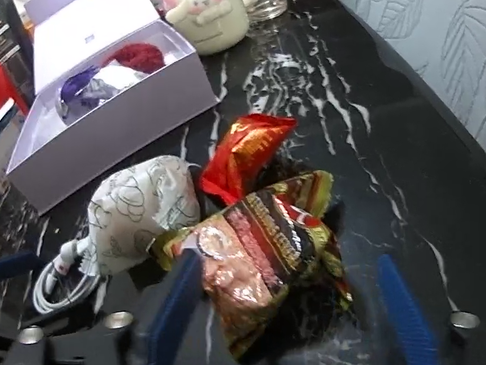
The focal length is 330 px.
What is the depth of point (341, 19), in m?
0.391
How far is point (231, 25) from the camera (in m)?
0.367
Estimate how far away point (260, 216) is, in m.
0.146
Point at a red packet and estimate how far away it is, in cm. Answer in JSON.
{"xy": [252, 138], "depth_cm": 19.8}
